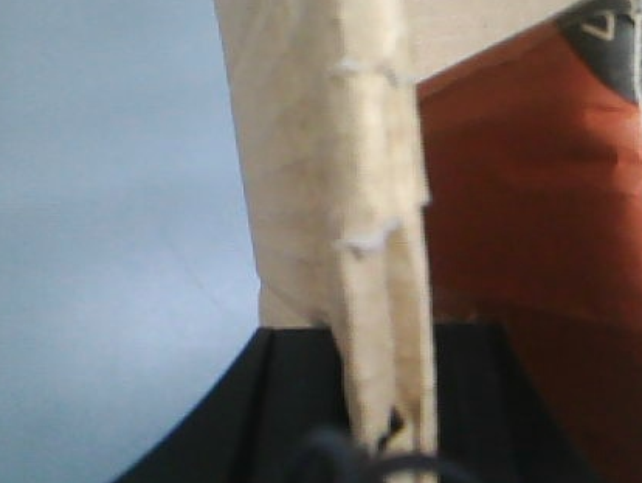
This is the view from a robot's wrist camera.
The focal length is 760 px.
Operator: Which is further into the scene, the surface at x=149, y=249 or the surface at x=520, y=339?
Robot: The surface at x=149, y=249, it's more distant.
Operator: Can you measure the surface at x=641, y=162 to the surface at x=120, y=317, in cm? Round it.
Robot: My estimate is 111 centimeters.
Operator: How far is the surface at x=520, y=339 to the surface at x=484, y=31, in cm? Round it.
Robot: 14 centimeters
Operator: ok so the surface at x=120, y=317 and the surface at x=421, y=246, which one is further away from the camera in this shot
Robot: It's the surface at x=120, y=317.
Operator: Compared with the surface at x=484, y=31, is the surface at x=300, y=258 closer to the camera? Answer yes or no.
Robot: yes
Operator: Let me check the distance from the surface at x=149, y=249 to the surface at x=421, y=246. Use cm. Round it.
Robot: Roughly 112 centimeters in a straight line.
